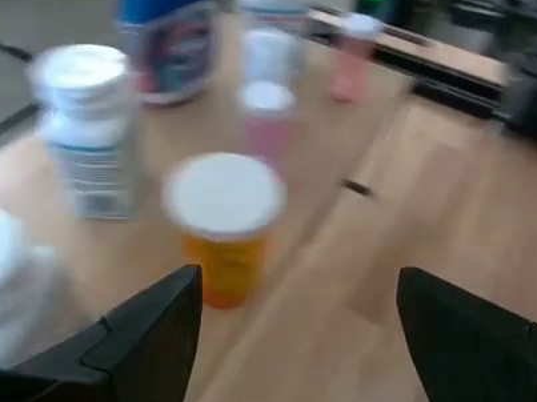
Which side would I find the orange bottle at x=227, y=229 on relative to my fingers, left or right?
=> Left.
